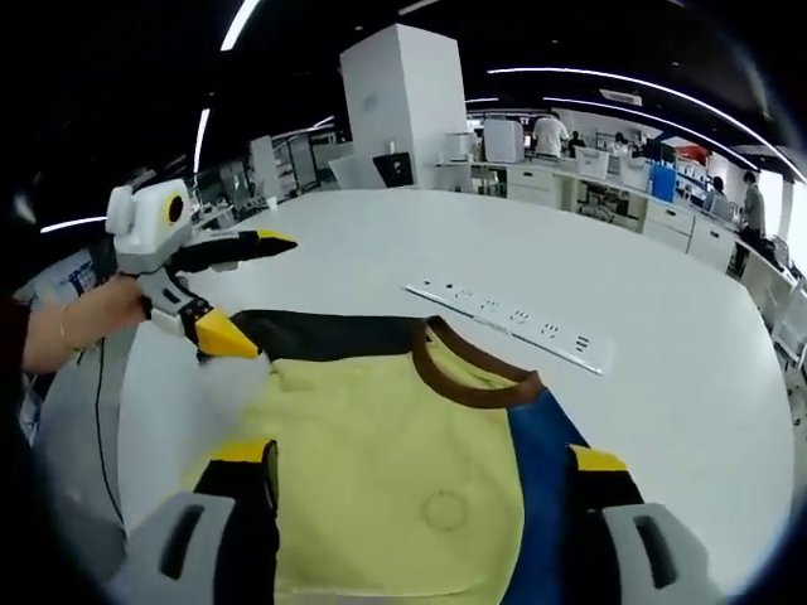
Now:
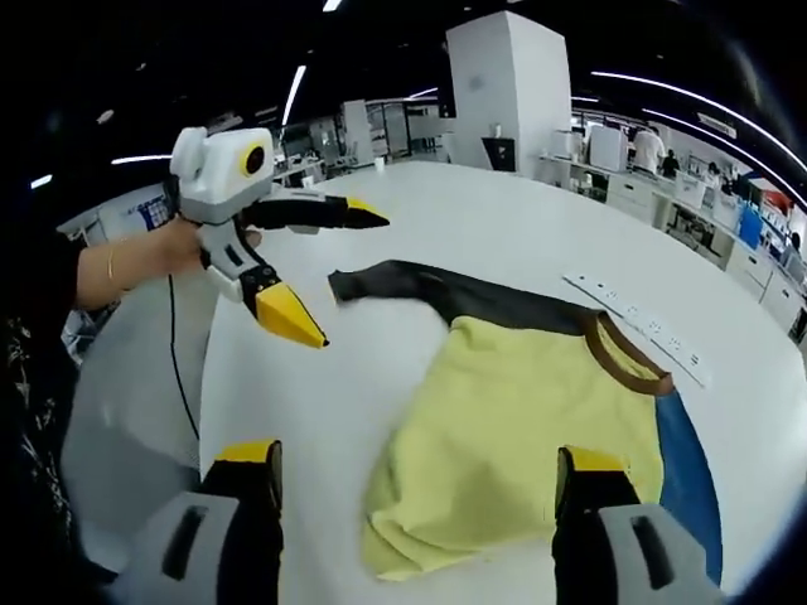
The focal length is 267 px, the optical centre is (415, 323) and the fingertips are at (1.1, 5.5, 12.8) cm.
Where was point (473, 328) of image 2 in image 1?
[285, 370]
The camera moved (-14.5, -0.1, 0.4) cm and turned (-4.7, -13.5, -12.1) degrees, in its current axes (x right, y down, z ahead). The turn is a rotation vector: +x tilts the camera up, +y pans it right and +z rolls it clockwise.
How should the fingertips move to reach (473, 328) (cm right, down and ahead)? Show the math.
Same point in image 1: (285, 370)
Lens distortion: too large to triangulate
Depth ≈ 28.8 cm
Right of the camera = (x - centre x) * depth / focal length = (473 - 415) * 28.8 / 267 = 6.3 cm
Down from the camera = (y - centre y) * depth / focal length = (328 - 323) * 28.8 / 267 = 0.5 cm
Offset = (right, down, depth) - fingertips = (6.3, 0.5, 28.8) - (1.1, 5.5, 12.8) = (5.2, -5.0, 16.0) cm
Would the fingertips close on that exact spot? no
